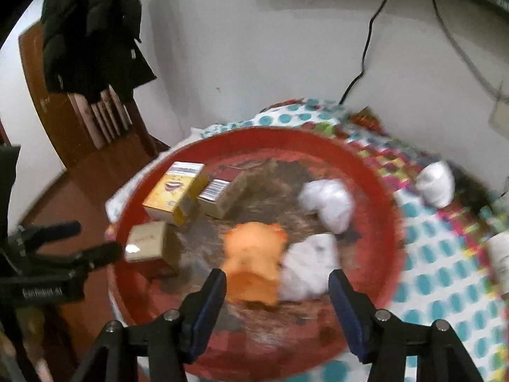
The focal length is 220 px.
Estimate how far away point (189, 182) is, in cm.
25.0
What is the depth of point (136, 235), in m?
0.184
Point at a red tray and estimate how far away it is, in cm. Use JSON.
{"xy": [236, 356], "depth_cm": 15.1}
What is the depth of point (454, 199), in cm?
24.4
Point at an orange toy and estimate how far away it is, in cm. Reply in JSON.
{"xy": [254, 247], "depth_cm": 17.1}
